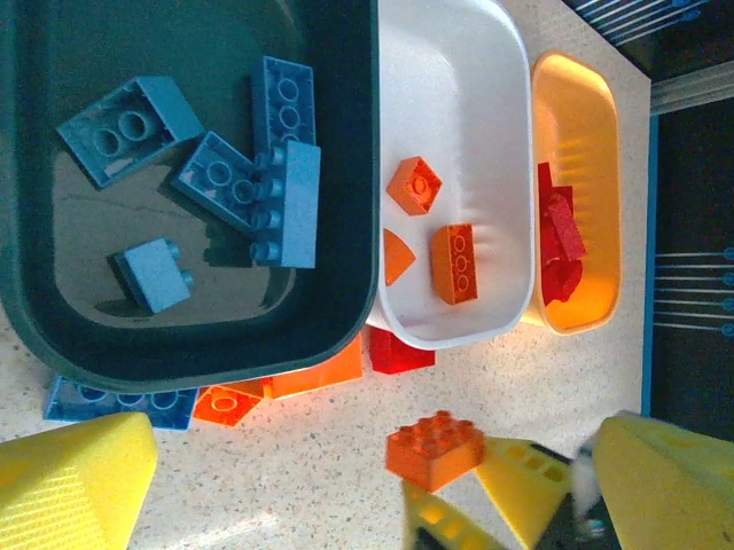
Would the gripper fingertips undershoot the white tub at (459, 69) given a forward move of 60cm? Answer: No.
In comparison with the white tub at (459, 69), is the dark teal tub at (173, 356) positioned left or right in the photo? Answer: Left.
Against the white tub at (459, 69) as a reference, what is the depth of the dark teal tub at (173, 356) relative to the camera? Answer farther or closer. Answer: Closer.
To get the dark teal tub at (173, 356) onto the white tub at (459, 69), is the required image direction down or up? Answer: Up.
